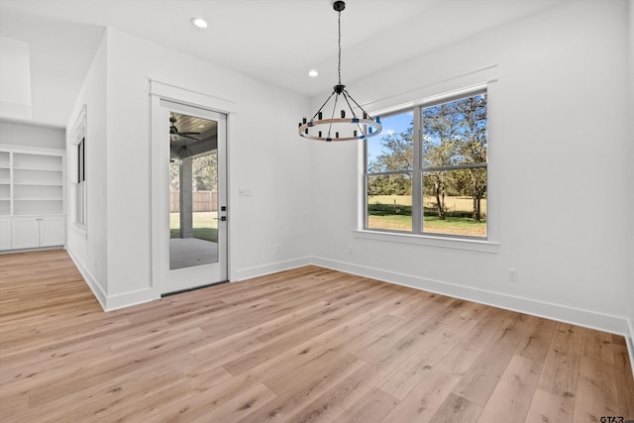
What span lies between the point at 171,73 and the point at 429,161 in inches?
136

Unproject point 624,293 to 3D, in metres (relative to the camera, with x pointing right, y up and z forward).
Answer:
(2.67, -0.71, 2.58)

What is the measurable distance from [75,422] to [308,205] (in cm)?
411

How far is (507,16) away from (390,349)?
11.3 ft

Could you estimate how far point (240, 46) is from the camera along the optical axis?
360 cm

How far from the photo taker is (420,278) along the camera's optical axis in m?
3.88

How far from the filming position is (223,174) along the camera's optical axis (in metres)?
4.22

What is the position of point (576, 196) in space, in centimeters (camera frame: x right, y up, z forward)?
(242, 14, 277)

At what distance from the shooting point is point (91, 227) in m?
4.09

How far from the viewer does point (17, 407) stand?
167 centimetres

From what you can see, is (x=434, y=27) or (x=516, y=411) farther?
(x=434, y=27)

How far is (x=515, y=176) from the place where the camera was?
10.2 ft

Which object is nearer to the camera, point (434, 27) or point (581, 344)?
point (581, 344)

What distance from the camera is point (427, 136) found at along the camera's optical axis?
3.99 metres

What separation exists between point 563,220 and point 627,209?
0.44 metres

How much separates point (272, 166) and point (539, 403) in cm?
409

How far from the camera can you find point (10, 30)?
3176 mm

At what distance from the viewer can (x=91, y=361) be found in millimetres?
2164

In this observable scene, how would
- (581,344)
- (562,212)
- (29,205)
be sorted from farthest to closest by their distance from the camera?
(29,205) > (562,212) > (581,344)

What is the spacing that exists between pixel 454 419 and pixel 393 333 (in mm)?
1037

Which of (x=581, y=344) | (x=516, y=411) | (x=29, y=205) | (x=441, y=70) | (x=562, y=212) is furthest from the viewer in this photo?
(x=29, y=205)

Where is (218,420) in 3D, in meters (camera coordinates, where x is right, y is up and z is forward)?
(-0.52, -1.10, 1.57)
